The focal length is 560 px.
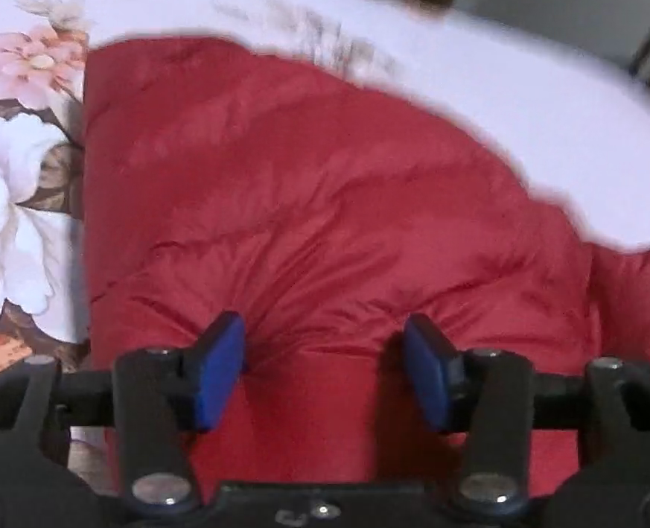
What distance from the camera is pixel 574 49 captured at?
247.4cm

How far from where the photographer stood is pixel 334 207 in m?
0.17

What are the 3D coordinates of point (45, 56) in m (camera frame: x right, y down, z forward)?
(-0.173, -0.122, 0.293)

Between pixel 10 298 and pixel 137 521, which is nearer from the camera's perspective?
pixel 137 521

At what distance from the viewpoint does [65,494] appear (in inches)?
2.33

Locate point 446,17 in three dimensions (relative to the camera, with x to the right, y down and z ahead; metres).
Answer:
(0.162, -0.321, 0.669)

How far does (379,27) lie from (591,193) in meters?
0.27

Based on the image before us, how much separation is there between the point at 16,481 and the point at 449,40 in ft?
2.12

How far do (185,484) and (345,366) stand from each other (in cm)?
8.3

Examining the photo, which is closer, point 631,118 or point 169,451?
point 169,451

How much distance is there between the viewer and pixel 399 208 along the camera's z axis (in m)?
0.17

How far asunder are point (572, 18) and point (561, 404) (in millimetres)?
2965

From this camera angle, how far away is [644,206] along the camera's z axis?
1.654 ft

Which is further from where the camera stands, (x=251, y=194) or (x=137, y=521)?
(x=251, y=194)

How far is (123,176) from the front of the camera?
17.1cm

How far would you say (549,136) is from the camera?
0.52 metres

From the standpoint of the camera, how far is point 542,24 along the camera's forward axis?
2.66 metres

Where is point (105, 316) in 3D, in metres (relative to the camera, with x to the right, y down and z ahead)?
(-0.060, 0.016, 0.145)

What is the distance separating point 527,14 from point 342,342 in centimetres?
319.4

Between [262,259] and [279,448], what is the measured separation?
0.05 metres

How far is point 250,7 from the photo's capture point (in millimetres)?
452

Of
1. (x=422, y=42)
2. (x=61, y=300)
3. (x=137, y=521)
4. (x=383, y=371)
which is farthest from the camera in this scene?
(x=422, y=42)

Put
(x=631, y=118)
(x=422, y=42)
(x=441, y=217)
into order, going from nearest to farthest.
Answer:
(x=441, y=217)
(x=422, y=42)
(x=631, y=118)
